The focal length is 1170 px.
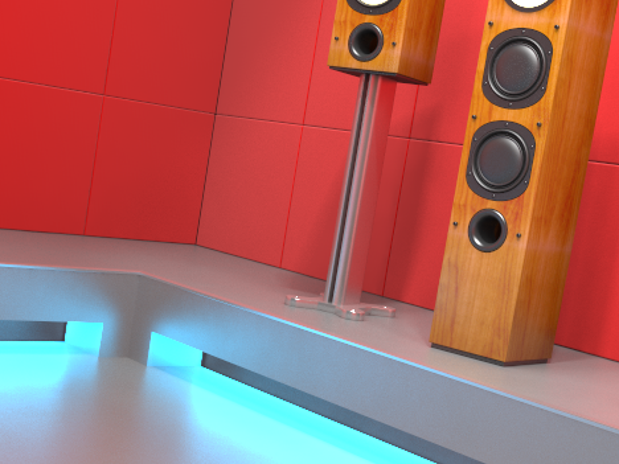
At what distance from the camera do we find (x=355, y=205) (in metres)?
3.13

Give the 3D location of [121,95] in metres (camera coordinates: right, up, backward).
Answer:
(-0.67, 0.48, -4.13)

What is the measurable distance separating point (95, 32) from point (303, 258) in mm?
1058

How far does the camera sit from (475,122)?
2.77 metres

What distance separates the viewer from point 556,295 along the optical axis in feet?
9.29

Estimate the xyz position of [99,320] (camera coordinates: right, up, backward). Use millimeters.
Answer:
(-589, -249, -3260)

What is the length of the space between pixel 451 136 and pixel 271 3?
3.34 ft

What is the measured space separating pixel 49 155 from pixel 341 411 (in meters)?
1.57

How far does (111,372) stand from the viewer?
3.11 meters

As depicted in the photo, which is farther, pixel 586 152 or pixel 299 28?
pixel 299 28

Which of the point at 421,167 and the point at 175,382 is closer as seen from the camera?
the point at 175,382

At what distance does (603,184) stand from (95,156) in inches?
70.4

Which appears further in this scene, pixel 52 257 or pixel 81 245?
pixel 81 245

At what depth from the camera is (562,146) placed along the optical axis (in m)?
2.73

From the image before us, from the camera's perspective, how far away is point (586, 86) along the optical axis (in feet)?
9.07

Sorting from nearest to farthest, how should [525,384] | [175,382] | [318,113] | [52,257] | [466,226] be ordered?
[525,384] → [466,226] → [175,382] → [52,257] → [318,113]

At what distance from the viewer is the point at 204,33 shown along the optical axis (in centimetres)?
432

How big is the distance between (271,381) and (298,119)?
1193 millimetres

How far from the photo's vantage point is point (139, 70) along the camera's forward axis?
4.16m

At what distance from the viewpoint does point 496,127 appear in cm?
273

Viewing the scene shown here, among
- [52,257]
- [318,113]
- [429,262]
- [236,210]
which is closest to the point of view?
[52,257]

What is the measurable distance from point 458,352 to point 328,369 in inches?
12.0

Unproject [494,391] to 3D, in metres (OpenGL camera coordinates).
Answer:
(0.37, -0.32, -2.38)
